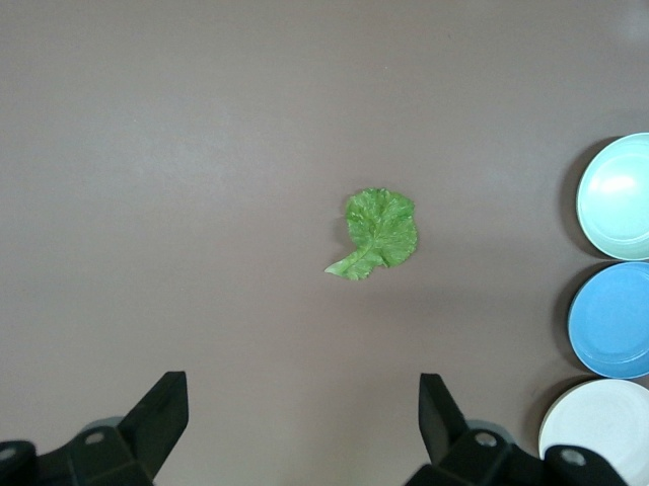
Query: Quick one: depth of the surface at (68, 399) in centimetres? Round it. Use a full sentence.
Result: Measured from the camera, the surface at (68, 399) is 66 cm away.
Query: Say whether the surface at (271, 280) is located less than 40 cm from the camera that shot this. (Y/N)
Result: N.
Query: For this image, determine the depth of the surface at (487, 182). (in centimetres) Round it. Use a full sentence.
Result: The distance from the camera to the surface at (487, 182) is 63 cm.
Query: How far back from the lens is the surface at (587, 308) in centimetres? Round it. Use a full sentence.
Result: The depth of the surface at (587, 308) is 65 cm.
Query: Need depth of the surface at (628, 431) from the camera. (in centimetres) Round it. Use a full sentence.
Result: The depth of the surface at (628, 431) is 68 cm.
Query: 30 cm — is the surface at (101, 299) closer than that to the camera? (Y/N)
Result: N.
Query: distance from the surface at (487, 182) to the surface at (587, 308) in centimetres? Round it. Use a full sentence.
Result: Between the surface at (487, 182) and the surface at (587, 308), the distance is 27 cm.
